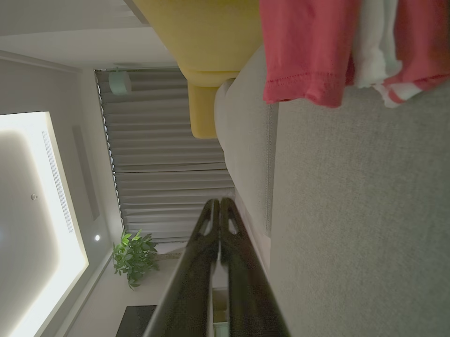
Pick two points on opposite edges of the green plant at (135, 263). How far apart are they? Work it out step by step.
Physical size ≈ 72.0 cm
Edge pixels: (132, 237), (138, 285)
Apparent size = √((138 − 132)² + (285 − 237)²) = 48 px
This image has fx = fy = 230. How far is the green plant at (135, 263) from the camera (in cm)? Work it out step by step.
Distance from the camera = focal length × physical size / apparent size = 230 × 72.0 / 48 = 345.0 cm
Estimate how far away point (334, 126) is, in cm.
19.0
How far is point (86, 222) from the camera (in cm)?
359.1
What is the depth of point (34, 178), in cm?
271.2
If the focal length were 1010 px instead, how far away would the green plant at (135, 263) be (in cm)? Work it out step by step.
Distance from the camera = focal length × physical size / apparent size = 1010 × 72.0 / 48 = 1515.0 cm
